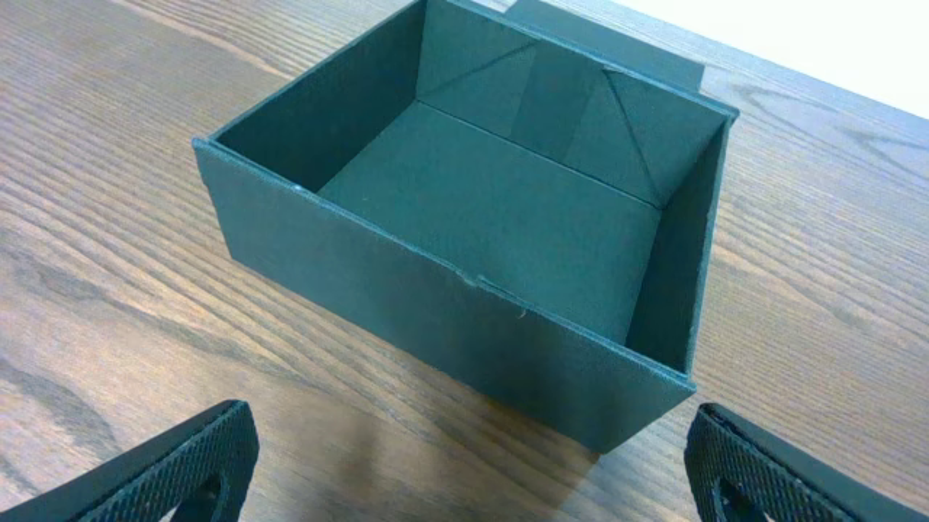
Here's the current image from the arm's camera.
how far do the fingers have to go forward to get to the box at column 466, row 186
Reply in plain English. The forward offset of the box at column 466, row 186 from the gripper's fingertips along the approach axis is 22.2 centimeters.
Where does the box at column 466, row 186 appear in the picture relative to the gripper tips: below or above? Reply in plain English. The box at column 466, row 186 appears above the gripper tips in the picture.
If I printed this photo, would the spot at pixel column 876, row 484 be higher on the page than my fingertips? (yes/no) No.
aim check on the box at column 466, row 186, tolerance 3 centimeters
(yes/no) yes
